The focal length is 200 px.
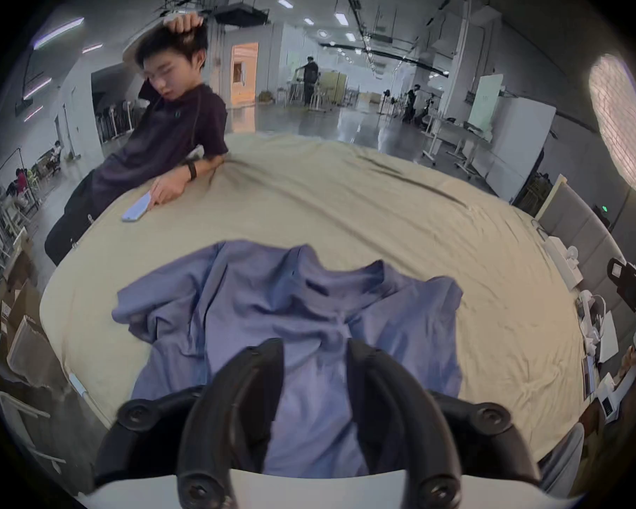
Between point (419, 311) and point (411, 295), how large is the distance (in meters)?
0.031

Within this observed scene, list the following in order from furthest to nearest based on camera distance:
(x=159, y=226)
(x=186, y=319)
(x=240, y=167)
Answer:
(x=240, y=167), (x=159, y=226), (x=186, y=319)

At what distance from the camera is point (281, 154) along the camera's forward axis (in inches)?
25.82

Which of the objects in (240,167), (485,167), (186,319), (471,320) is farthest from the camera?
(485,167)

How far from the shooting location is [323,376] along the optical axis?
8.21 inches

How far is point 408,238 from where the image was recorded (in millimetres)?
403

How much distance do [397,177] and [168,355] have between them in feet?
2.500

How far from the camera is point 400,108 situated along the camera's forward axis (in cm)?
487.2

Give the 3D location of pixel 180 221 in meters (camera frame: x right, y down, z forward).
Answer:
(-0.300, -0.072, 0.365)

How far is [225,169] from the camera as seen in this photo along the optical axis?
0.541 meters

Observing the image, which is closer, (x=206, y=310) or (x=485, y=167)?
(x=206, y=310)

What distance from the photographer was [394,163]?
747 mm

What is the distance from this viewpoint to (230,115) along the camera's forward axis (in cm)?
363.4

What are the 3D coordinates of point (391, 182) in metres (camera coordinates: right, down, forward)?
(0.241, -0.236, 0.597)

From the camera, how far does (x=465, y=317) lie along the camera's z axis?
281mm

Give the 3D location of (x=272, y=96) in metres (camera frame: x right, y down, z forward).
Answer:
(-1.414, -4.912, 4.864)

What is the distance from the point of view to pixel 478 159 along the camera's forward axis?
9.237ft

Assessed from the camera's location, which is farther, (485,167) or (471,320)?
(485,167)

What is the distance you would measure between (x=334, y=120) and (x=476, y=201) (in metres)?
4.014

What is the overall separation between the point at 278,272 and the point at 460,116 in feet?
20.559

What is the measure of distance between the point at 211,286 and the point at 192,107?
53.1 cm

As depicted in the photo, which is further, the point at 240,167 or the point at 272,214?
the point at 240,167

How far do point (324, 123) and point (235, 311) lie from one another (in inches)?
160.21
